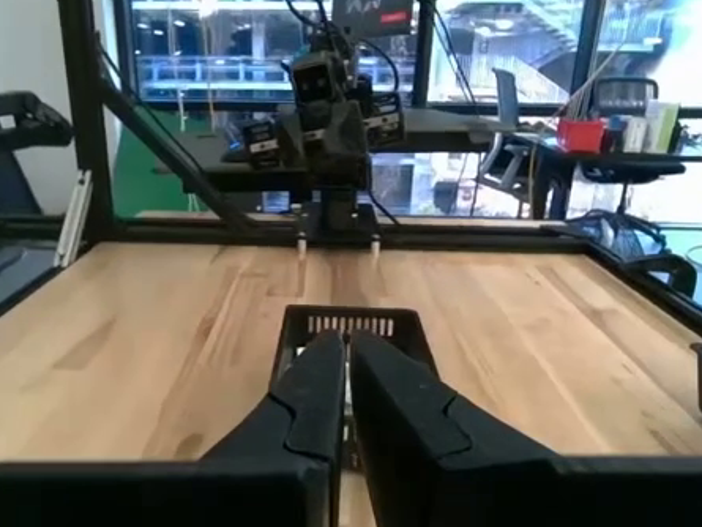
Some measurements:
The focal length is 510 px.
Report the depth value at point [680, 27].
About 351.2 centimeters.
In this picture, how far from the camera is point [573, 62]?
About 354.7 centimeters.
Point [573, 62] from point [321, 138], distance?
About 355.9 centimeters.
Tell me the distance from the viewpoint to point [292, 314].
About 43.6 centimeters.
Next: point [451, 302] or point [308, 374], which is closer to the camera?
Point [308, 374].
What's the distance to point [48, 264] from the camera position?
About 64.9 centimeters.
Work out how far point [321, 138] is from the camera's viewpoint.
About 56.1 centimeters.
